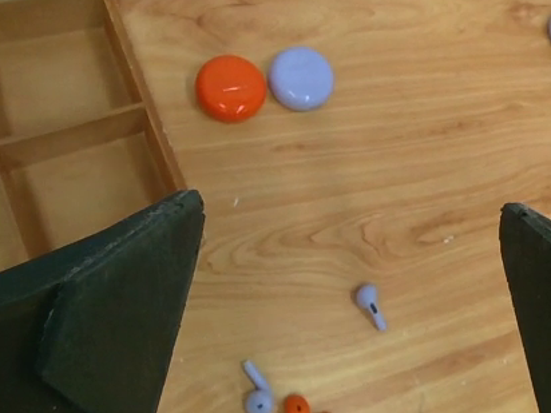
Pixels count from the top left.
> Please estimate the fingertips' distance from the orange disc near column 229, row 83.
around 9.2in
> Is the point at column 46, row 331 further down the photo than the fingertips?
yes
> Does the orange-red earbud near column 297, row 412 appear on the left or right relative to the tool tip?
left
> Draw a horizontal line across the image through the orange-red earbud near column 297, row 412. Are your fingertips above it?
yes
